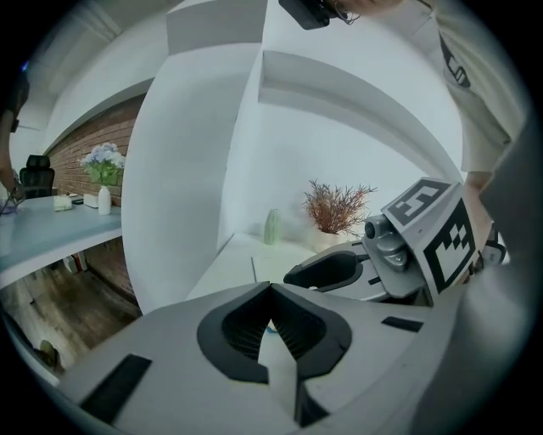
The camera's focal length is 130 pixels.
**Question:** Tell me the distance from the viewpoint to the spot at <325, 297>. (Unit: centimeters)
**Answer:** It's 7.4 cm away.

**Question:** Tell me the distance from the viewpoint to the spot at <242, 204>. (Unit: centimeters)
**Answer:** It's 49.1 cm away.

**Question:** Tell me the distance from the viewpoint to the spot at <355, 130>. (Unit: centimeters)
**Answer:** It's 46.5 cm away.

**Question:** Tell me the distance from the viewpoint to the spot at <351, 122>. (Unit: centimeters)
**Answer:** It's 45.8 cm away.

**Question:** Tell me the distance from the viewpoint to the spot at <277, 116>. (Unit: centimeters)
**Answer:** It's 44.4 cm away.

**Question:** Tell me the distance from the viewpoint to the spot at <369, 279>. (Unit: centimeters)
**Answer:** It's 9.0 cm away.

